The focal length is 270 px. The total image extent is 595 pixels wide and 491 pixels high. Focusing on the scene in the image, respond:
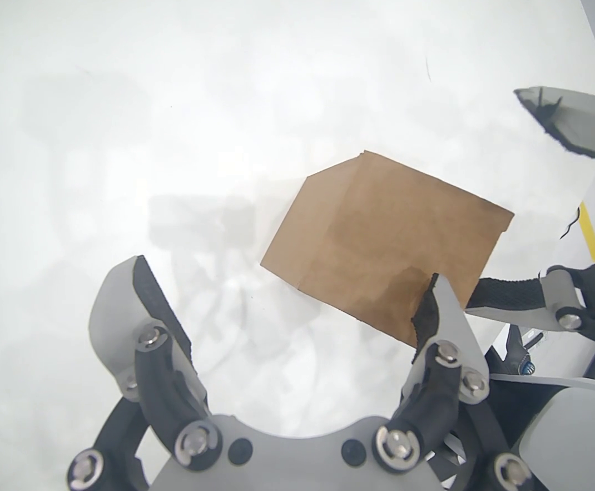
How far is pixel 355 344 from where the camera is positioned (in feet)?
0.798

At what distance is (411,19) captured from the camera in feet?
0.780

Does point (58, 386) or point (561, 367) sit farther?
point (561, 367)

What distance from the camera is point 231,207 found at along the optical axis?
196mm

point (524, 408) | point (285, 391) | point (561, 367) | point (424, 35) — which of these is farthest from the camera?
point (561, 367)

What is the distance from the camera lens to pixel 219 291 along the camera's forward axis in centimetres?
19.7

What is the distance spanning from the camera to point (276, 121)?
203 millimetres

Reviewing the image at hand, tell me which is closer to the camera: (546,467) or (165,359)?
(165,359)

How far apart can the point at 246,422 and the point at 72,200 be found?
0.208 metres

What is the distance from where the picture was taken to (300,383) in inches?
8.91

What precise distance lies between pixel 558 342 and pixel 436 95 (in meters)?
1.914

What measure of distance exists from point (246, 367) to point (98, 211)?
0.153 m

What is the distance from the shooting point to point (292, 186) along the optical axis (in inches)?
8.31

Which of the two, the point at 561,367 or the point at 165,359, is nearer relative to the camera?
the point at 165,359

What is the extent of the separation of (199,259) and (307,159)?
0.113 metres

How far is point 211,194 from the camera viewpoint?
0.625 ft

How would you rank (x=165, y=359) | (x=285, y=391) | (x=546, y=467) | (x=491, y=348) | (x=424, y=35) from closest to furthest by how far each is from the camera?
(x=165, y=359) → (x=285, y=391) → (x=424, y=35) → (x=546, y=467) → (x=491, y=348)

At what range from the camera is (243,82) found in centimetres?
19.3

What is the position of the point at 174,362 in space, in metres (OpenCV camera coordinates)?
(-0.037, 0.035, 0.077)

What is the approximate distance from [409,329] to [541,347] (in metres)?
1.841

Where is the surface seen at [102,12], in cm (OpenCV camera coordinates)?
(-12.1, -14.5, 16.0)

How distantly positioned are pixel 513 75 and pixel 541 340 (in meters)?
1.642

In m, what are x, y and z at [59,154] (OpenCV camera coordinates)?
(-0.145, -0.056, 0.158)
